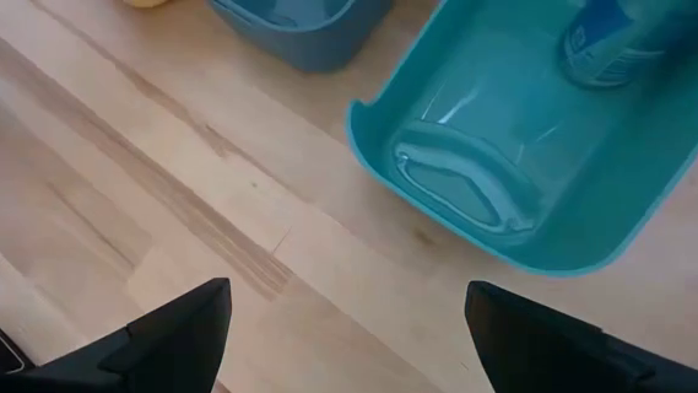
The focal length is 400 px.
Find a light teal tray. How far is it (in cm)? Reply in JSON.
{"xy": [539, 161], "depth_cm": 25.7}
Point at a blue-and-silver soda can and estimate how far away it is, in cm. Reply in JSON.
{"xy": [621, 35], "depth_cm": 21.1}
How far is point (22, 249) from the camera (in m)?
0.324
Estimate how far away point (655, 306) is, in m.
0.238
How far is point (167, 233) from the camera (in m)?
0.302
